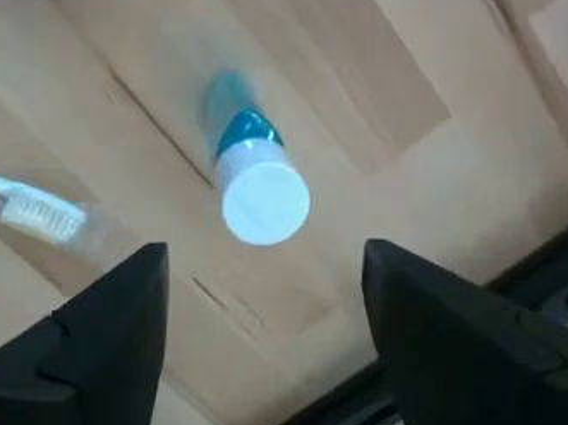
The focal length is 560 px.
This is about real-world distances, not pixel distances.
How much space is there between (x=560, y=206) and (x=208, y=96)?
0.561 ft

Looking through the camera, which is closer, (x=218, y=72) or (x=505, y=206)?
(x=218, y=72)

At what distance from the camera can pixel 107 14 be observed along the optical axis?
20.0cm

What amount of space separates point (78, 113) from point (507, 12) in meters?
0.18

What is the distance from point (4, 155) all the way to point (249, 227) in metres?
0.12

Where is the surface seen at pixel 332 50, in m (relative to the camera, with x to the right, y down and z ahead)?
(0.019, -0.064, 0.223)

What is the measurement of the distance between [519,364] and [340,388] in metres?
0.24

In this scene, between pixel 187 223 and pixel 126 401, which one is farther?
pixel 187 223

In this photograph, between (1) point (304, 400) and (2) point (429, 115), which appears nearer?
(2) point (429, 115)

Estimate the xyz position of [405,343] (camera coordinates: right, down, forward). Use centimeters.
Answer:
(1.9, 2.1, 9.3)

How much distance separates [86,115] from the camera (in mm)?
216

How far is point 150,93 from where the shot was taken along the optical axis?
217mm

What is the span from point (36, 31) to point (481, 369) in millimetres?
192

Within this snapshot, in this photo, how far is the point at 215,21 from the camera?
20.9 centimetres

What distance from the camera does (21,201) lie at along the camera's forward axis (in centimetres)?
21.9

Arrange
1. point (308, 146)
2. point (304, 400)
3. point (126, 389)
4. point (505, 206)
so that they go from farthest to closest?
1. point (304, 400)
2. point (505, 206)
3. point (308, 146)
4. point (126, 389)

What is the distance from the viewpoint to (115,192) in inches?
9.15

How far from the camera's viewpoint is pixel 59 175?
0.23 metres

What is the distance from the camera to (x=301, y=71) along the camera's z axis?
8.82 inches

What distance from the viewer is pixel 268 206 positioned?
162 mm

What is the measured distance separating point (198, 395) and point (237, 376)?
0.02 meters

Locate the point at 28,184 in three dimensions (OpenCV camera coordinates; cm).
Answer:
(-10.6, -1.2, 22.3)

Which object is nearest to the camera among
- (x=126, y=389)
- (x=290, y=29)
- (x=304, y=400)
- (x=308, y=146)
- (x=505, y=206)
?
(x=126, y=389)
